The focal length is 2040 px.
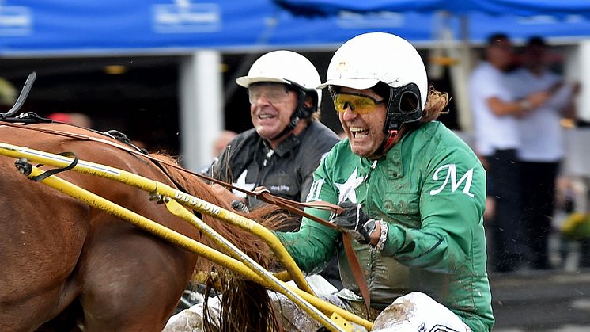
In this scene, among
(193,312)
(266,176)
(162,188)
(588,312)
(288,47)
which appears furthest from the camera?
(288,47)

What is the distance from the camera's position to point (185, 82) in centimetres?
1808

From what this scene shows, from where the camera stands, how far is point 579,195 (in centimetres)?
1647

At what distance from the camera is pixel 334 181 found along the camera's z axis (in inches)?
341

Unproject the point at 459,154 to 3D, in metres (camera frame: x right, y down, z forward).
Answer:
(0.63, -0.05, 7.81)

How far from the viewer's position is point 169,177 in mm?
7715

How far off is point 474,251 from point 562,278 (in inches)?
266

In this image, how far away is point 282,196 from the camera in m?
10.3

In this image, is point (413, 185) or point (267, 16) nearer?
point (413, 185)

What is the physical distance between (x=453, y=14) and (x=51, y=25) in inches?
124

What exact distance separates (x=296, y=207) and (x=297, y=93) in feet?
9.20

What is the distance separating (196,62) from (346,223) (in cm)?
1042

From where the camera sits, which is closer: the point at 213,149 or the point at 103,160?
the point at 103,160

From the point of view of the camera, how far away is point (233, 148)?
36.3 feet

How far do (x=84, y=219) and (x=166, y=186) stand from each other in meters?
0.31

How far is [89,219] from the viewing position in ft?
23.0

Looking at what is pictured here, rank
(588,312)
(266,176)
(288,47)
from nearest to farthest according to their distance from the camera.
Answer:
(266,176) < (588,312) < (288,47)

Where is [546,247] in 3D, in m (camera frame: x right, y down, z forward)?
(1.88, 0.61, 15.25)

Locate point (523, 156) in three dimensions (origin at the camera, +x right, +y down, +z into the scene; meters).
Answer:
(1.65, -0.07, 14.79)

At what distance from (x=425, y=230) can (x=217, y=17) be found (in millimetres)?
9339

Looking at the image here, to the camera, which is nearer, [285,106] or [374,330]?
[374,330]

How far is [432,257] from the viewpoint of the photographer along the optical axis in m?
7.36

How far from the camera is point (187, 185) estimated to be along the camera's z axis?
7.88 meters
